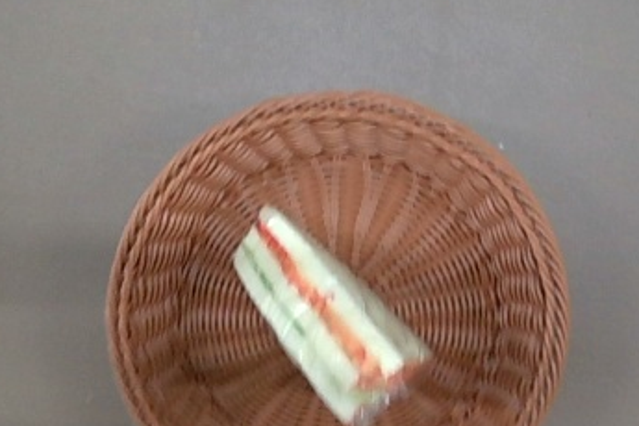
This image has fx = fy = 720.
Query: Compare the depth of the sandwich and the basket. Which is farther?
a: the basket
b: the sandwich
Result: a
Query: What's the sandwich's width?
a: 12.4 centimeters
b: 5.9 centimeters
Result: b
